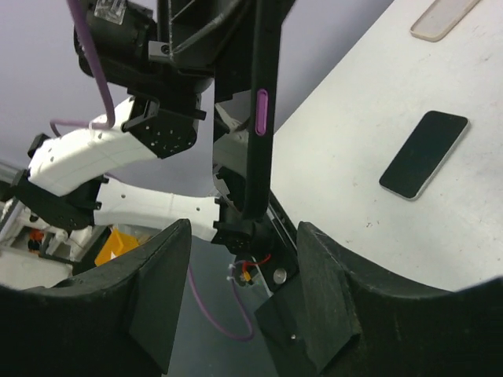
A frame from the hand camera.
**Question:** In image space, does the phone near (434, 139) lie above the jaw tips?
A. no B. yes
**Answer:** B

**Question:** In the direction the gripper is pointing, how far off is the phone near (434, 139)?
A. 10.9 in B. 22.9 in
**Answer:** A

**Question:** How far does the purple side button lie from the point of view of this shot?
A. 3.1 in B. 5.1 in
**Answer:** B

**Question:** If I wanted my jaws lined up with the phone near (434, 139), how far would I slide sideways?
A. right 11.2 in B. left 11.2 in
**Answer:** A

